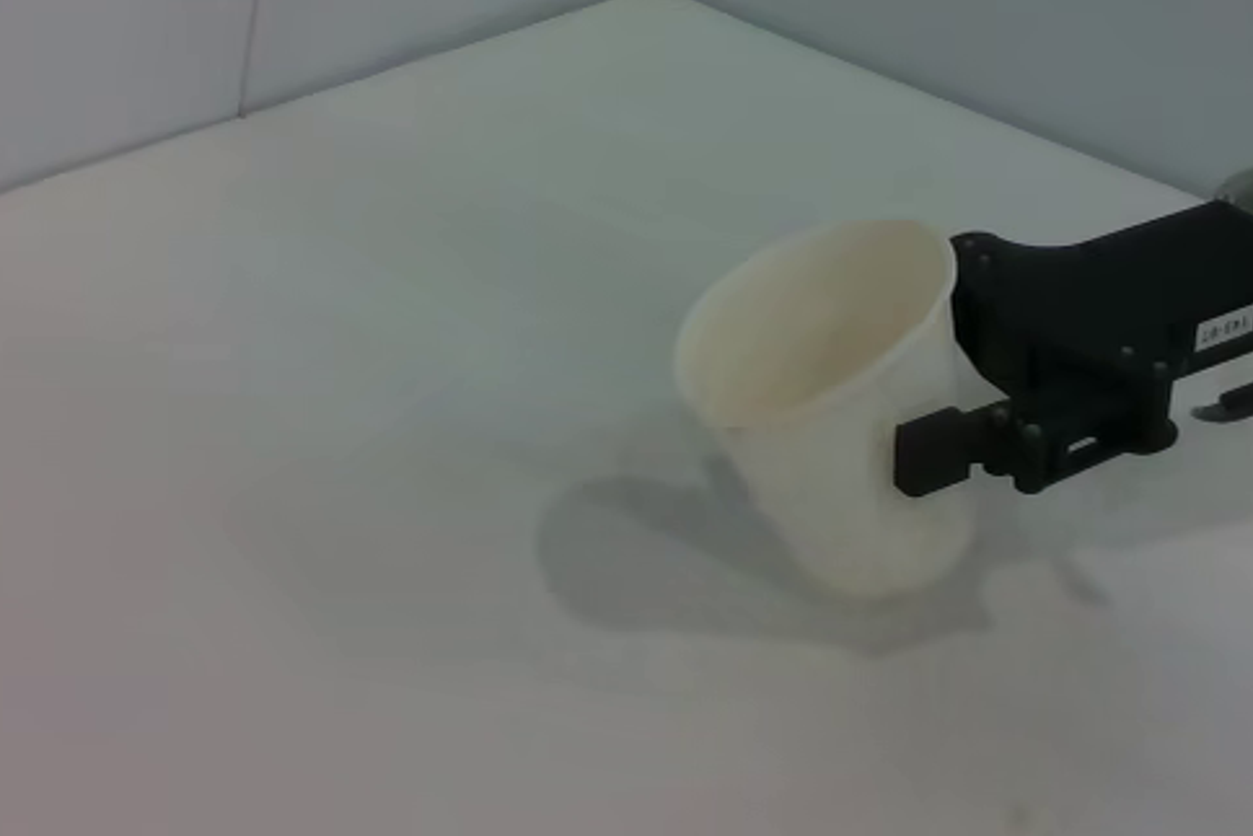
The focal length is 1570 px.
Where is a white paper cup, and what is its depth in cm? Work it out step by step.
Location: (816, 348)
Edge pixels: (809, 233), (835, 589)
Size in pixels = sqrt((835 - 809)**2 + (589 - 233)**2) = 357 px
Actual size ~ 10.3 cm
Depth = focal length * actual size / size in pixels = 1570 * 10.3 / 357 = 45.3 cm
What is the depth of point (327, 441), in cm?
47.0
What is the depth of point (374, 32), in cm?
73.7
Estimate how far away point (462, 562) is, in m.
0.44
